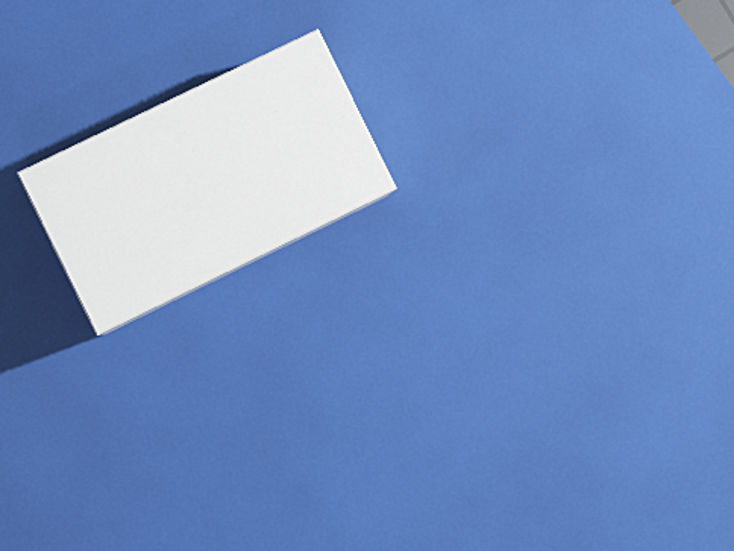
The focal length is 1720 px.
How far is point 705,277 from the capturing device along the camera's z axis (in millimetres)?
444

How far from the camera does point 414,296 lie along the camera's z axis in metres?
0.438

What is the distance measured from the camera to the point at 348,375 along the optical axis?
1.431ft

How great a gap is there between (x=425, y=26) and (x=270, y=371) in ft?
0.316

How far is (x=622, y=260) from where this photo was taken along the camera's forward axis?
1.450ft

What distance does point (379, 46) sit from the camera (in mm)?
439

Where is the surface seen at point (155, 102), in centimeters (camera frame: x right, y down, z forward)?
(-5.3, -4.4, 43.4)

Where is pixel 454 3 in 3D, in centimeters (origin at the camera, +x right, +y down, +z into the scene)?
(2.2, -7.0, 44.0)

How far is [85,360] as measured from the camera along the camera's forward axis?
431 mm

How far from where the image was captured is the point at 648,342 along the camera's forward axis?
0.442 meters

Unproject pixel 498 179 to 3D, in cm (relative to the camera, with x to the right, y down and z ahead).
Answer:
(3.4, -2.4, 44.0)

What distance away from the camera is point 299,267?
43.6 centimetres

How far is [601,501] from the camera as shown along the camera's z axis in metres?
0.440
